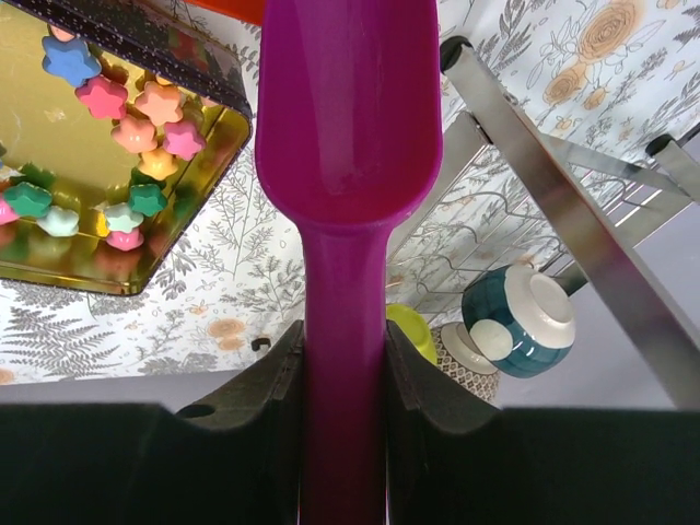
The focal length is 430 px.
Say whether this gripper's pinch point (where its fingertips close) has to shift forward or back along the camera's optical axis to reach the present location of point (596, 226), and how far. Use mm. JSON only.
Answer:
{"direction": "forward", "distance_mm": 32}

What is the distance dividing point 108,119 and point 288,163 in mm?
195

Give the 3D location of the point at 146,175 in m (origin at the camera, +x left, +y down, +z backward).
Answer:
(0.133, -0.060, -0.277)

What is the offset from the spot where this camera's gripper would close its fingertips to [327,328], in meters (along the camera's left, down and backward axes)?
(0.004, -0.004, 0.043)

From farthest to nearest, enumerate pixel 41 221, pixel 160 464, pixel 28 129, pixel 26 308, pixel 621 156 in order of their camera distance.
1. pixel 621 156
2. pixel 26 308
3. pixel 41 221
4. pixel 28 129
5. pixel 160 464

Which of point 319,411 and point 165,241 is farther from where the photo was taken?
point 165,241

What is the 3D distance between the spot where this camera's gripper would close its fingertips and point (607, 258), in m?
0.113

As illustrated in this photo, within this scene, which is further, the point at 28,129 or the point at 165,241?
the point at 165,241

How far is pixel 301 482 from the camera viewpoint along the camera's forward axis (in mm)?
104

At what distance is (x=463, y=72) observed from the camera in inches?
10.08

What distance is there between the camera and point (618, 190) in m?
0.447

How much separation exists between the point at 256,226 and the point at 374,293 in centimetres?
26.2

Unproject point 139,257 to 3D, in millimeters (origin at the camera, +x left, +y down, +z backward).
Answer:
(151, -7, -306)

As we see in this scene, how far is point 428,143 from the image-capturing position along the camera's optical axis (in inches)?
3.97

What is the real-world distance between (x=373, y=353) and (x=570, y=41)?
282 mm

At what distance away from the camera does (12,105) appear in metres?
0.221

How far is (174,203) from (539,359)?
0.335 metres

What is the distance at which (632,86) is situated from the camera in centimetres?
33.1

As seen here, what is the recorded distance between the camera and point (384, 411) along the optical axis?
10.8 centimetres

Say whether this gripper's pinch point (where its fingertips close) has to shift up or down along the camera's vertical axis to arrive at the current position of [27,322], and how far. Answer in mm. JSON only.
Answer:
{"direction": "down", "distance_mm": 29}

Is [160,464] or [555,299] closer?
[160,464]

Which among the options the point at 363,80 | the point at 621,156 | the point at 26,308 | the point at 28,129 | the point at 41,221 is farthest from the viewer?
the point at 621,156

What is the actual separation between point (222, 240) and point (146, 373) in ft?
0.851

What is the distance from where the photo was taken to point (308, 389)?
0.352ft

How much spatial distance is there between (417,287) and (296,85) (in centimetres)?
39.8

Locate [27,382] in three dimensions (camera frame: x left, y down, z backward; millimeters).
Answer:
(349, 124, -460)

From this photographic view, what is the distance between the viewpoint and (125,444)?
0.032 m
